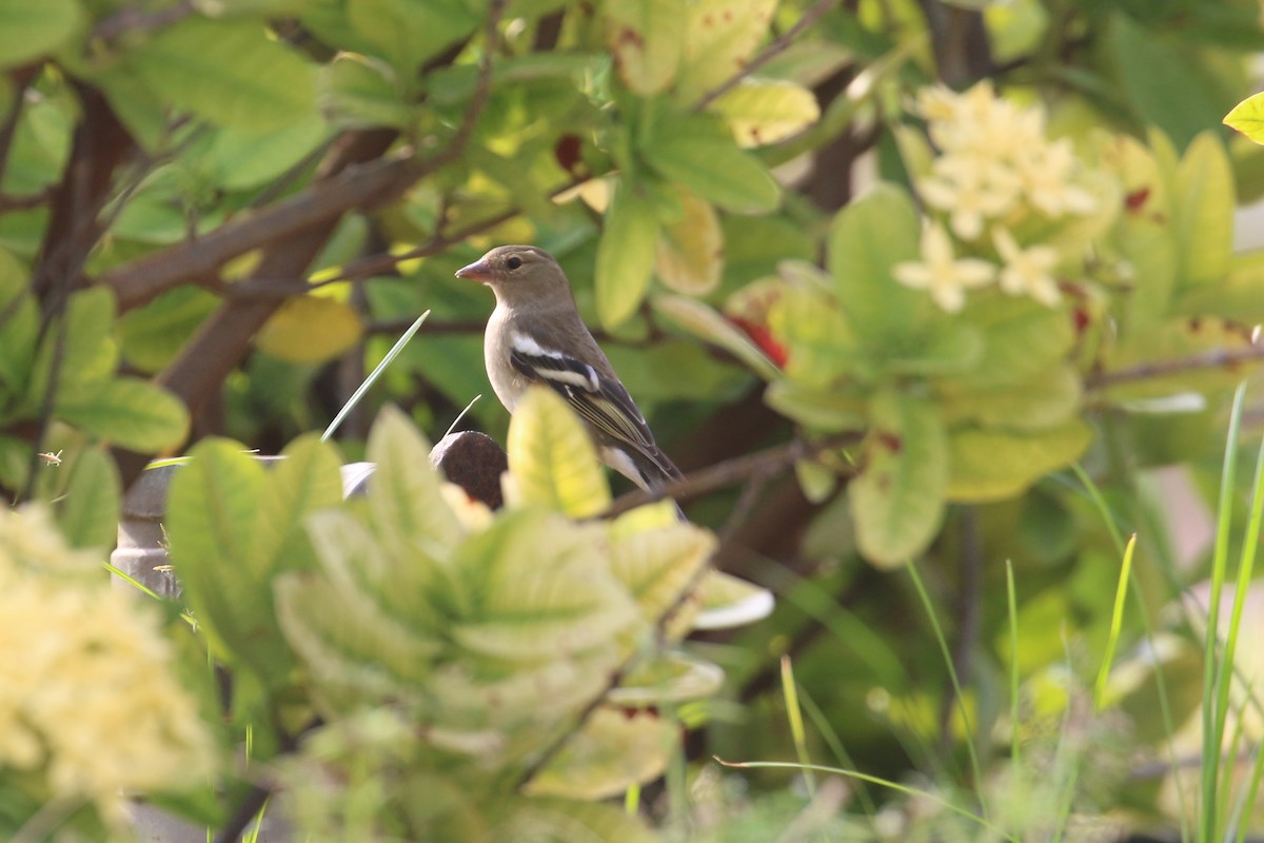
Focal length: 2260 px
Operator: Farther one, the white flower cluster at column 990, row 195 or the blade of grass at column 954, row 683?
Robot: the blade of grass
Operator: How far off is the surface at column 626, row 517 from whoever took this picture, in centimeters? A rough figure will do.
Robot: 91cm
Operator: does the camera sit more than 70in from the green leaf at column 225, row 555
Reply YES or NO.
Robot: NO
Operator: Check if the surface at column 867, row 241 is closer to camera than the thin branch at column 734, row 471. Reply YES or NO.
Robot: NO
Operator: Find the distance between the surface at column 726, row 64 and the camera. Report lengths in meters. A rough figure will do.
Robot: 1.31m
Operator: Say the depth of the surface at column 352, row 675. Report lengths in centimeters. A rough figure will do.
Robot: 82cm
